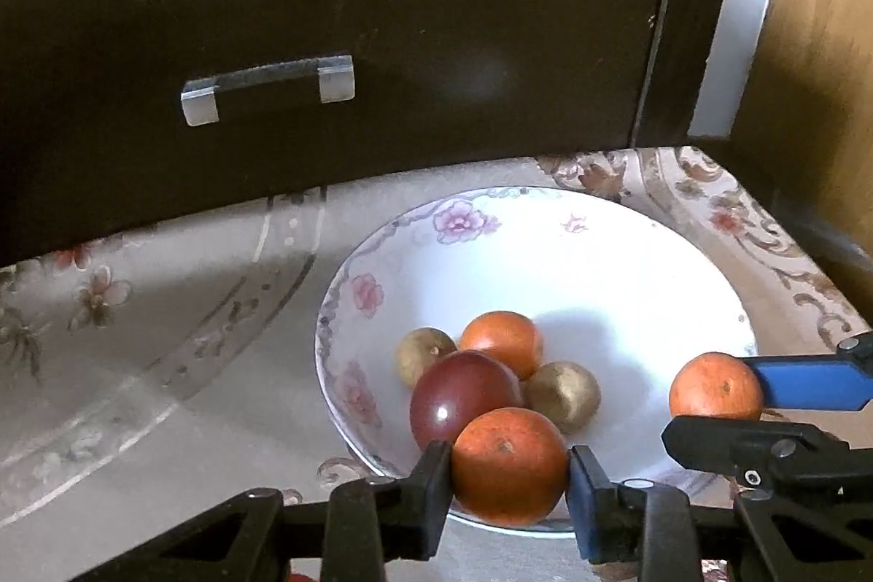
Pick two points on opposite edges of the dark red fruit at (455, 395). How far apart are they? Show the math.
True size ~ 3.6 cm
Edge pixels: (410, 419), (509, 369)
Apparent size = sqrt((509 - 410)**2 + (419 - 369)**2) = 111 px
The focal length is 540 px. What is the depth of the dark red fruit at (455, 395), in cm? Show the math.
Distance = focal length * true size / apparent size = 540 * 3.6 / 111 = 17.5 cm
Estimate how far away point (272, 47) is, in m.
0.214
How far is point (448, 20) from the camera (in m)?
0.237
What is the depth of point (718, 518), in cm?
9.3
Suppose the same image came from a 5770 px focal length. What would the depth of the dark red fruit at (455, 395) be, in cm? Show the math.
Distance = focal length * true size / apparent size = 5770 * 3.6 / 111 = 187.1 cm
